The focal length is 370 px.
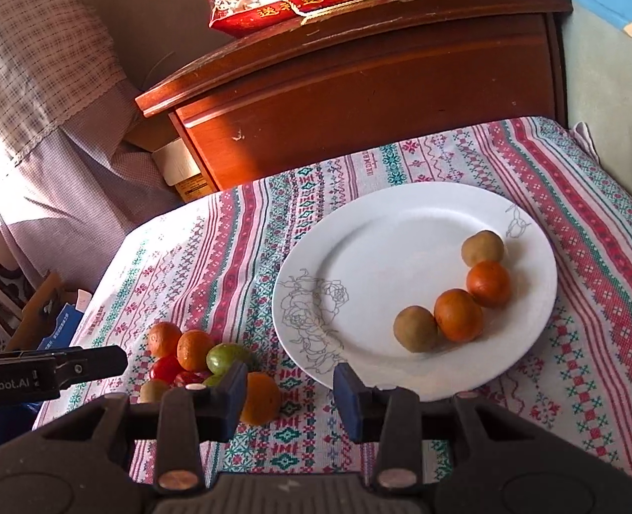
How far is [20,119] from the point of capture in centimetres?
43.2

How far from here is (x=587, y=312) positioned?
184 mm

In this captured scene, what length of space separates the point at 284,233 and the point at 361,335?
0.502 feet

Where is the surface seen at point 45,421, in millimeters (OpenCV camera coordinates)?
(-263, 158, 266)

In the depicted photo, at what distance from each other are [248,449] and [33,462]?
0.580 ft

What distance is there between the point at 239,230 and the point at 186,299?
0.102m

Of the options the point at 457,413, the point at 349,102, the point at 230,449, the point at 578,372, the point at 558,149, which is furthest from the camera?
the point at 349,102

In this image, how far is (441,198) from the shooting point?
0.304 m

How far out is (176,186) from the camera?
0.629m

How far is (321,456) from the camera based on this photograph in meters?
0.187

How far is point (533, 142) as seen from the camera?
1.100ft

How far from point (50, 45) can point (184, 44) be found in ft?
1.100

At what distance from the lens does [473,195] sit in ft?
0.948

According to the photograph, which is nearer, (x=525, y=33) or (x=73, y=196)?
(x=525, y=33)

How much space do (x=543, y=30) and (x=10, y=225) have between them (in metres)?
0.867

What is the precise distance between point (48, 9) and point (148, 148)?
13.49 inches

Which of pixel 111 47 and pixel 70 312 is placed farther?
pixel 111 47

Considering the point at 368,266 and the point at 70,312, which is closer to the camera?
the point at 368,266

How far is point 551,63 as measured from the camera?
0.308 meters

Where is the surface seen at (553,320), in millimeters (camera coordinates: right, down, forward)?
(146, 36, 193)

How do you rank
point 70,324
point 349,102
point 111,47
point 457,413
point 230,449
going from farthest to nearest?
point 111,47, point 70,324, point 349,102, point 230,449, point 457,413

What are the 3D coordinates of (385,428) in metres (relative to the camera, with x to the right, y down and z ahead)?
(0.016, 0.037, 0.073)

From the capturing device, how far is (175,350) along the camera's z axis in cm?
27.4
